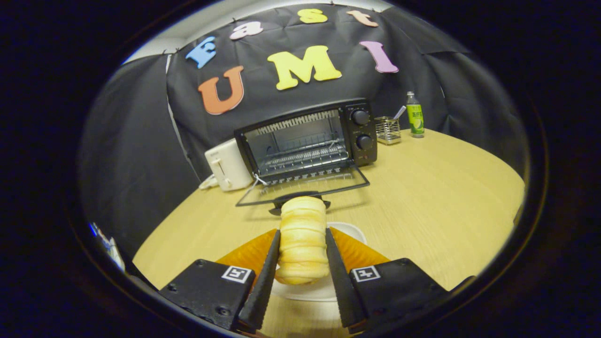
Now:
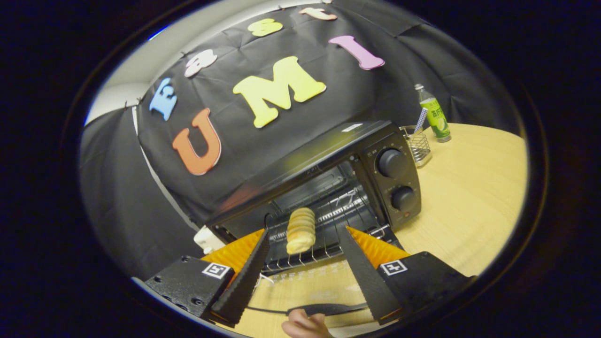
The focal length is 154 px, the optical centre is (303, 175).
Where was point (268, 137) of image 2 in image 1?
[284, 98]
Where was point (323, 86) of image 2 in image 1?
[339, 74]
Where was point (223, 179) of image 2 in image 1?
[234, 123]
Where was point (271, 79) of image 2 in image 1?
[301, 58]
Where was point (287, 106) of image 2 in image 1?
[306, 80]
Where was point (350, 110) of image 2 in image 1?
[353, 96]
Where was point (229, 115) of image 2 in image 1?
[258, 75]
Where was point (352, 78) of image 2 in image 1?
[364, 75]
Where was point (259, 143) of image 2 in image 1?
[275, 101]
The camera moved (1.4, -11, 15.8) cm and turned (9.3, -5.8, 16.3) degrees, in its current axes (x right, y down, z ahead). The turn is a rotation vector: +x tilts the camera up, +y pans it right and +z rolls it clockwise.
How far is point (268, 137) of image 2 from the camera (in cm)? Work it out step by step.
Match in image 1: (284, 98)
Lens distortion: too large to triangulate
Estimated depth ~ 57.3 cm
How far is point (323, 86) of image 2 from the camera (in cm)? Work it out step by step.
Match in image 1: (339, 74)
Lens distortion: too large to triangulate
Estimated depth ~ 51.4 cm
